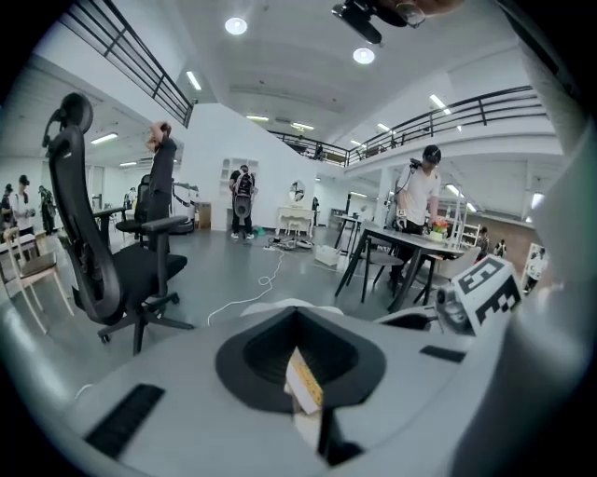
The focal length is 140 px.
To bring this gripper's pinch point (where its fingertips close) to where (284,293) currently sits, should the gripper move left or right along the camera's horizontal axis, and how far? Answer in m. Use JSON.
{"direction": "left", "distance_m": 0.134}

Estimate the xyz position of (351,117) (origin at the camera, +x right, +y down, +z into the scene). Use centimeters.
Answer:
(251.4, -576.4, 523.3)

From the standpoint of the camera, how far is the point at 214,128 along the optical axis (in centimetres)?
288.5

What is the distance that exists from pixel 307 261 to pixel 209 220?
282.7cm

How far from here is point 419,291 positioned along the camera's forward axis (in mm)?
1535

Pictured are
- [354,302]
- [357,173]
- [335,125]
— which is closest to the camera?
[354,302]

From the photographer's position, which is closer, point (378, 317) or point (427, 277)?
point (427, 277)

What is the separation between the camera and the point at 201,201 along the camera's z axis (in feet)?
10.616

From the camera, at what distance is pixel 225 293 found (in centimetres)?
113.8

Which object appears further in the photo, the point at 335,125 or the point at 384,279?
the point at 335,125

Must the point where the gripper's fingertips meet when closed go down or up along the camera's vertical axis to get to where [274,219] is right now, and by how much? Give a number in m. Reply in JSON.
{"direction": "up", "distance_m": 0.623}

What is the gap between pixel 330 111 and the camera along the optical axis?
533.1 centimetres

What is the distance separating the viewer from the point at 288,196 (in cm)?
398.2

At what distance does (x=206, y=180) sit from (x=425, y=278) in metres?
4.499

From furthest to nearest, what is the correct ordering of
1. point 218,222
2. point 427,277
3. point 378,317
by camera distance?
point 218,222 > point 378,317 > point 427,277

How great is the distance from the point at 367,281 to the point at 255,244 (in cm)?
207.9

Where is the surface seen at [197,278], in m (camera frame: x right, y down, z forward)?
(-1.045, 0.408, 1.252)

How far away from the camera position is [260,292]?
1253 millimetres

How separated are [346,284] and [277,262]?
39.07 inches

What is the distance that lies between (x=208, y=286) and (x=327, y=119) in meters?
8.595

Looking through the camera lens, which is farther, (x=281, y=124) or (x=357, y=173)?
(x=281, y=124)

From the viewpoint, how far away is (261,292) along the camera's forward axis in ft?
4.140

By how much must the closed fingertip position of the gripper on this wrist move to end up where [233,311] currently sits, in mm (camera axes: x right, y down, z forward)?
(-495, 499, 833)

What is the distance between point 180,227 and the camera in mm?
2408

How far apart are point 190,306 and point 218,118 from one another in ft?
14.805

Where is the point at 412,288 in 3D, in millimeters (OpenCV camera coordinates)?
(1624, 704, 1616)

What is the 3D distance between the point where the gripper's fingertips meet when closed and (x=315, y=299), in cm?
128.8
